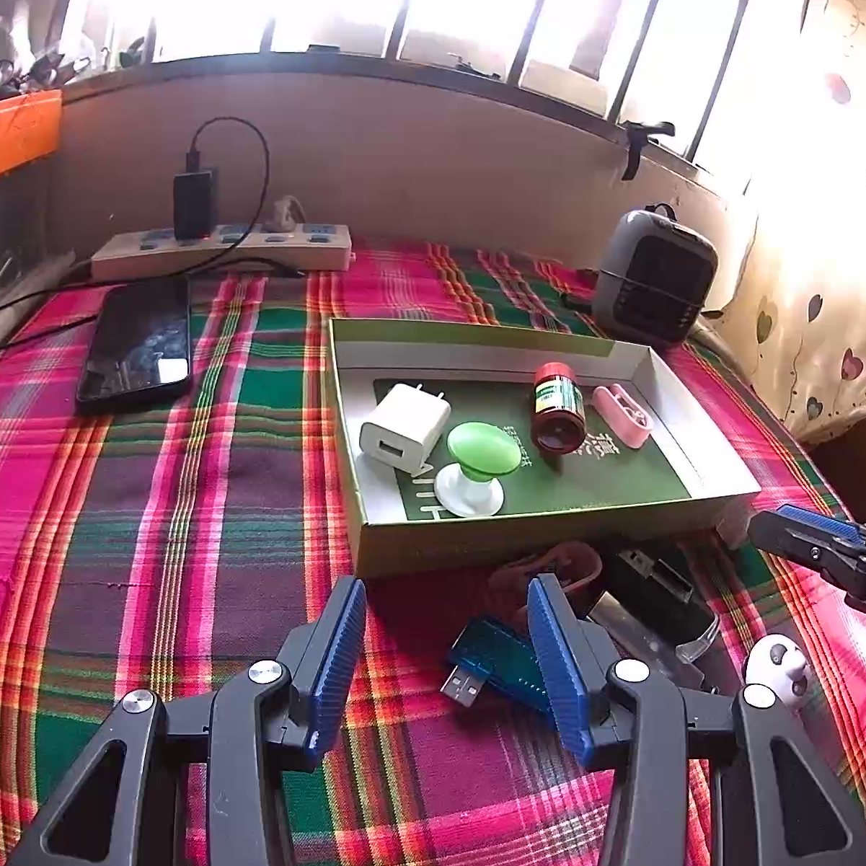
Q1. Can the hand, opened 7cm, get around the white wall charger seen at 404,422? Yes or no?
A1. yes

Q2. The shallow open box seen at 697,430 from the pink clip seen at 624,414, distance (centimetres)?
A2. Looks like 6cm.

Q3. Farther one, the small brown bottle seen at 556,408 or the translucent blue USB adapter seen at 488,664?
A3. The small brown bottle is further away.

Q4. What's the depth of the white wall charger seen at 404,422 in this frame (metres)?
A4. Around 0.21m.

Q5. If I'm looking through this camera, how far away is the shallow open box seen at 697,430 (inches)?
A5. It's roughly 11in from the lens.

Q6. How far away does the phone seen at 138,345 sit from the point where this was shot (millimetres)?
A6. I'd estimate 226mm.

